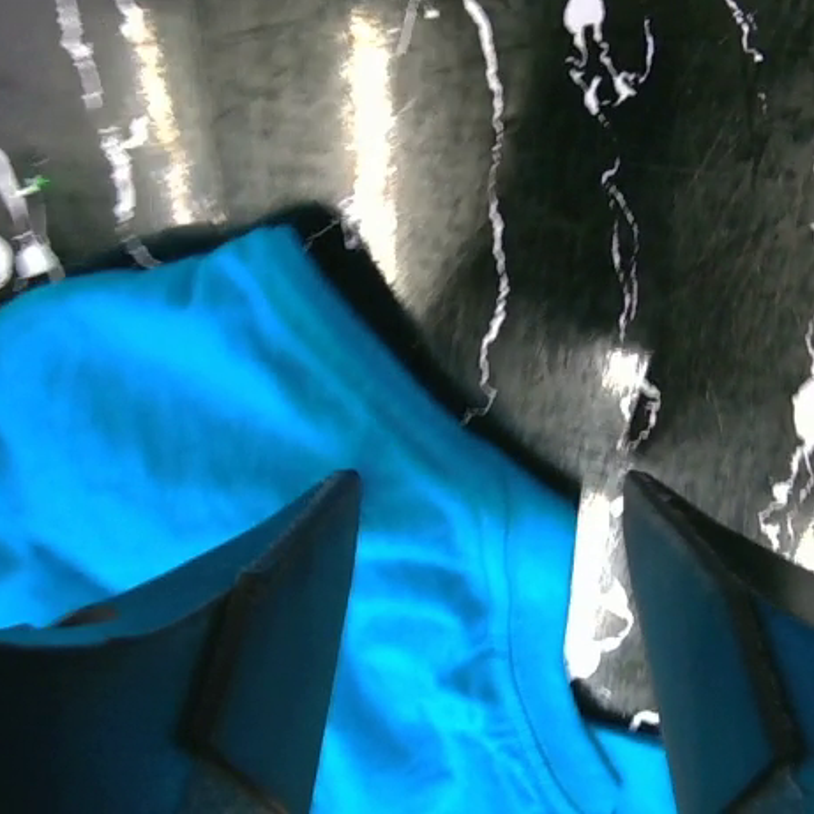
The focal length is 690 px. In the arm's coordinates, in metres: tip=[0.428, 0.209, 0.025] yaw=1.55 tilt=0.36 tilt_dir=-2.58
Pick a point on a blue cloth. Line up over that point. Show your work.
Blue cloth: at (126, 417)
Where the gripper would land: (499, 453)
Offset right in the image: about -0.080 m
Offset up in the image: about 0.012 m
Image right, in the arm's axes = (cos(yaw), sin(yaw)) = (cos(1.55), sin(1.55)) = (0.021, 1.000)
Image up, in the arm's axes = (-sin(yaw), cos(yaw)) = (-1.000, 0.021)
Move = offset right * image right + offset up * image up = -0.080 * (0.021, 1.000) + 0.012 * (-1.000, 0.021) = (-0.014, -0.080) m
New position = tip + move = (0.428, 0.209) + (-0.014, -0.080) = (0.414, 0.129) m
Distance to move = sqrt((-0.014)^2 + (-0.080)^2) = 0.081 m
Lined up to begin with (within 0.02 m)? 0.081 >= 0.02, so no
